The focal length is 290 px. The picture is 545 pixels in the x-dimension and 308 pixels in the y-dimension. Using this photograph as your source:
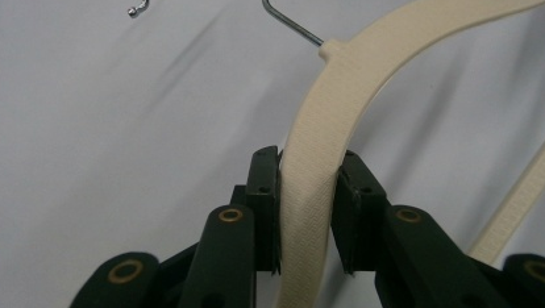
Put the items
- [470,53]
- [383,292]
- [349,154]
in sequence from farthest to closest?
[470,53] > [349,154] > [383,292]

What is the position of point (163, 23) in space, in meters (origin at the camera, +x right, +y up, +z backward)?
(-0.057, 0.069, -0.150)

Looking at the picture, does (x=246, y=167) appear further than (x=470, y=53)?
No

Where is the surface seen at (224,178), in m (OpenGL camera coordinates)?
(-0.020, -0.010, -0.118)

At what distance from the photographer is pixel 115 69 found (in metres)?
0.14

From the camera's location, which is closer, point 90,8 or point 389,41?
point 389,41

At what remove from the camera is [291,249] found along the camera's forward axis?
8.4cm

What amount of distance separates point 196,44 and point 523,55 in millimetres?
167

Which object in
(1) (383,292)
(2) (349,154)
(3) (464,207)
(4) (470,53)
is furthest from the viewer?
(4) (470,53)

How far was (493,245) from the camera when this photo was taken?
0.09 meters

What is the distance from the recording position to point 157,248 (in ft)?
0.35

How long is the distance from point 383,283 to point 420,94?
0.10 m

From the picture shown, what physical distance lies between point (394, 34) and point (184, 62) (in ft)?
0.32

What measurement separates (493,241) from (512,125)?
0.07m

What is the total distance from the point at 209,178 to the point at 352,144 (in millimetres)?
63

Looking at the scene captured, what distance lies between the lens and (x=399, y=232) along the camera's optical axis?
0.204 ft

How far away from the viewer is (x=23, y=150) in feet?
0.40

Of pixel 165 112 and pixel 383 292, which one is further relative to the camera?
pixel 165 112

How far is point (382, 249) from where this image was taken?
0.234ft

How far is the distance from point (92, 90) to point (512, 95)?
0.20 metres

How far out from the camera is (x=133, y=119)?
0.13 metres

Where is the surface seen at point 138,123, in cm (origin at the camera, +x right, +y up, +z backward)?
(-6.0, 1.4, -12.7)

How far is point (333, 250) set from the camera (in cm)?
9.2
